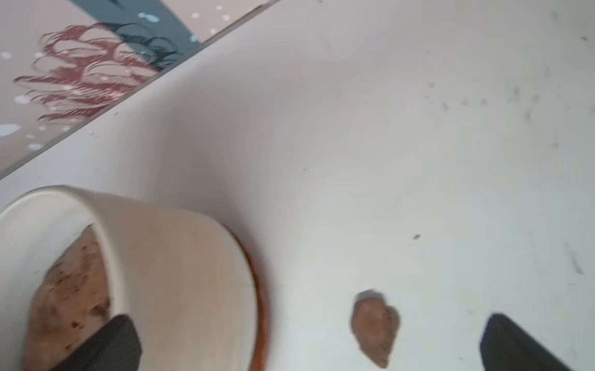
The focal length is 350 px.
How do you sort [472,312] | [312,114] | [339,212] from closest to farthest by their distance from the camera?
[472,312]
[339,212]
[312,114]

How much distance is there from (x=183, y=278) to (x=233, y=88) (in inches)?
9.66

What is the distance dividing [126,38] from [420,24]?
0.404 m

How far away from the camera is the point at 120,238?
0.236 metres

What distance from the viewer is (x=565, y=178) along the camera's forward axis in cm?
27.0

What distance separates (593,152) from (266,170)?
296 mm

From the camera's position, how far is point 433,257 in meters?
0.305

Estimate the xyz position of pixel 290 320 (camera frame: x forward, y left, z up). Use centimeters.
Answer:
(35.2, 0.6, -11.7)

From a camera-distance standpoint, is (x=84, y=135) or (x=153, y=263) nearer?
(x=153, y=263)

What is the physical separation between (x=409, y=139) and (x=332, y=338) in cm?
18.5

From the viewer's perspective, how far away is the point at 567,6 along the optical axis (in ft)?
0.934

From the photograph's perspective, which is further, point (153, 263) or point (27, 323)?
point (27, 323)

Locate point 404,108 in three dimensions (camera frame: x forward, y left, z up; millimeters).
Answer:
(335, -107, 72)

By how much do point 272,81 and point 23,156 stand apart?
524mm

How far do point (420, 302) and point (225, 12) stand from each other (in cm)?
41.8

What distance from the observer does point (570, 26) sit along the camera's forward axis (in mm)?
282

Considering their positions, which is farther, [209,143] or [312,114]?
[209,143]

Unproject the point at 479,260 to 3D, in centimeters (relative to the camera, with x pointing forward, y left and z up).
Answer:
(29.0, -14.9, -5.5)

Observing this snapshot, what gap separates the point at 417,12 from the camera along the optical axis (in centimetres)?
34.4

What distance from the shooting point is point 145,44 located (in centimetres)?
49.6

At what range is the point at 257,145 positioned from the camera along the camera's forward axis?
1.327ft

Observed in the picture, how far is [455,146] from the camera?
31.0 centimetres

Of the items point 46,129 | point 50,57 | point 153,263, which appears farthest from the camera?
point 46,129
